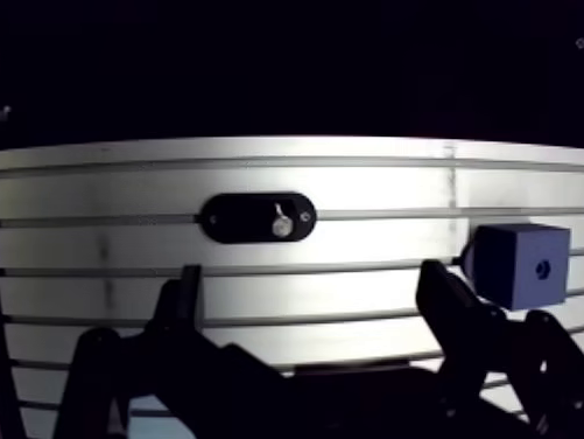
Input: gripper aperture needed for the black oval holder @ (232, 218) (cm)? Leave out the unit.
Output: 4.4
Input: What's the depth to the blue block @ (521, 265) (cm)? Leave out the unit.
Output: 35.0
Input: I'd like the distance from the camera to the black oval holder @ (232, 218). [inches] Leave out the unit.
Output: 15.8
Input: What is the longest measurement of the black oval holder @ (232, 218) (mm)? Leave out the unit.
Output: 109
